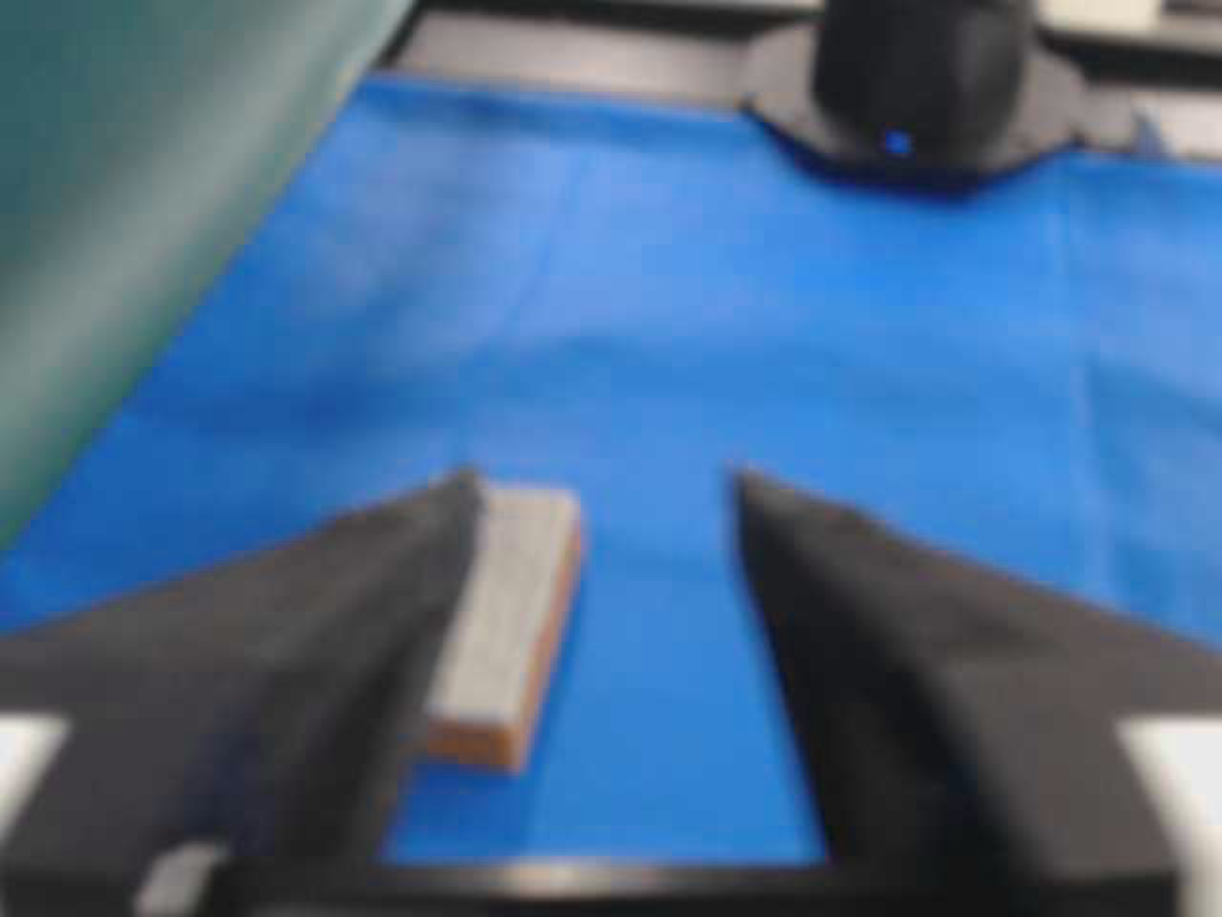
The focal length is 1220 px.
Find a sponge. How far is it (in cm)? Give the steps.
Location: (506, 619)
Endpoints: (468, 768), (541, 487)
Span in the image = √((541 − 468)² + (768 − 487)²) = 290 px
True span ≈ 11.3 cm
Distance from the camera = focal length × true span / span in the image = 1220 × 11.3 / 290 = 47.5 cm
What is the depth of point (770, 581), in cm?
14.4
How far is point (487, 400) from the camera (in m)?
0.578
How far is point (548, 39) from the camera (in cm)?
87.6
